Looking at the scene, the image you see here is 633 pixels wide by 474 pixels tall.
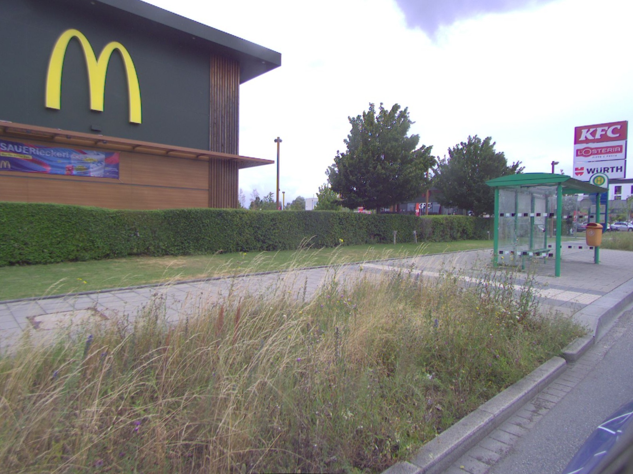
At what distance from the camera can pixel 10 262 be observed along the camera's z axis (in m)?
8.68

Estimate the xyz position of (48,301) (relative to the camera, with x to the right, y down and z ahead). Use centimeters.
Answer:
(-395, 92, 558)

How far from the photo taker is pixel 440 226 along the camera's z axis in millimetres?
21716

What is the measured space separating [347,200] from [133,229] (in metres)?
10.7

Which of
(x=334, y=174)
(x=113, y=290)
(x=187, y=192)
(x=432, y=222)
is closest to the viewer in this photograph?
(x=113, y=290)

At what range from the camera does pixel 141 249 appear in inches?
422

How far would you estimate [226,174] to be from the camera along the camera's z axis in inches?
751

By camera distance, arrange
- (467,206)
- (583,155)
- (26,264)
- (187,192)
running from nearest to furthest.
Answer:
1. (26,264)
2. (187,192)
3. (467,206)
4. (583,155)

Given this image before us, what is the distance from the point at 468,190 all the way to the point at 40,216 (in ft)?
76.1

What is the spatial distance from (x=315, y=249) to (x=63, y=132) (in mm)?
9792

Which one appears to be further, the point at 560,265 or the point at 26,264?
the point at 560,265

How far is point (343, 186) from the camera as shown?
61.0 ft

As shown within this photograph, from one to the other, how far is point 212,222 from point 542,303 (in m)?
8.83

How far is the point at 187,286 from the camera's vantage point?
23.3ft

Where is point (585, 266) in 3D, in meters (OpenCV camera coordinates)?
(7.87, 0.82, 11.99)

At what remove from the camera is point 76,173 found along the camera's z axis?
47.7 feet

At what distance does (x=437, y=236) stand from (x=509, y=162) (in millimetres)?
8232

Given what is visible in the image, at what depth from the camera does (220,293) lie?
6.54 m

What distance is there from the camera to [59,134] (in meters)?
13.7

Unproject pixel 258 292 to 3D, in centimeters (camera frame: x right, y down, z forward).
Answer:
(-100, 91, 668)

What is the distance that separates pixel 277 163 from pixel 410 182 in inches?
338

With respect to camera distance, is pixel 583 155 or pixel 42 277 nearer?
pixel 42 277
